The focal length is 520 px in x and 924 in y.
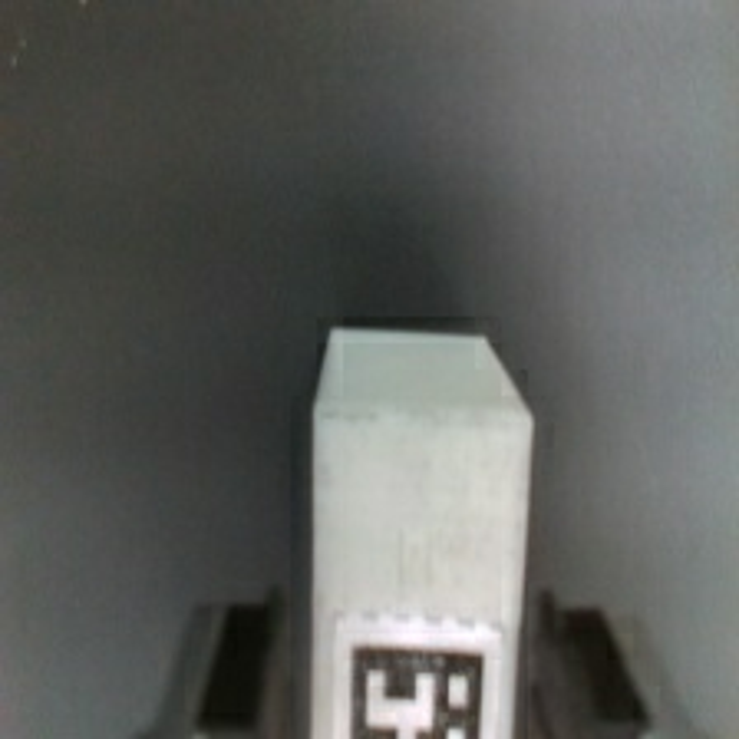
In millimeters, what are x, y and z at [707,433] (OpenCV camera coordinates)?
(69, 8, 109)

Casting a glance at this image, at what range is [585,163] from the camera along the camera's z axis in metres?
0.101

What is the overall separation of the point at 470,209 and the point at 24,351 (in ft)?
0.294

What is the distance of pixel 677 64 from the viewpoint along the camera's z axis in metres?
0.099

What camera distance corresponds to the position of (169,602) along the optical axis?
0.111 metres

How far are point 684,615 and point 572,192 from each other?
0.192 feet

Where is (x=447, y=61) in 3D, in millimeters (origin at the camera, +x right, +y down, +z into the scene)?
(14, -32, 99)

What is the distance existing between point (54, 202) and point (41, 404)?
0.023 meters

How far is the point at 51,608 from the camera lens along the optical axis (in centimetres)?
11.1

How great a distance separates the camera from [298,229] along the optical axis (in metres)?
0.102

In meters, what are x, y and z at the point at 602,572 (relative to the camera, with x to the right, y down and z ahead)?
(0.049, 0.025, 0.112)

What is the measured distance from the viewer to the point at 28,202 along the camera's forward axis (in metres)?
0.100

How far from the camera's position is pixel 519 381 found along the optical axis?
0.350 feet

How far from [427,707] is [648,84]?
0.256 ft

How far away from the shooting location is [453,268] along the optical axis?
0.104 meters

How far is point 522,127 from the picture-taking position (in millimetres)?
100

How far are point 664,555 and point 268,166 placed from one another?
94 mm

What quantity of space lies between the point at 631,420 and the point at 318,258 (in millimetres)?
67
